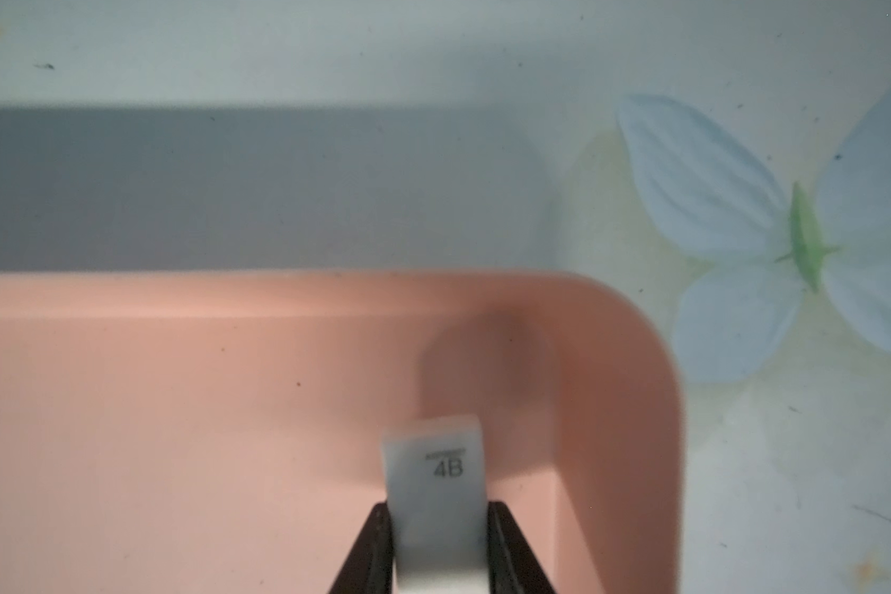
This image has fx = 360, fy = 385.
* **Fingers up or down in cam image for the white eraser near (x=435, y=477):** up
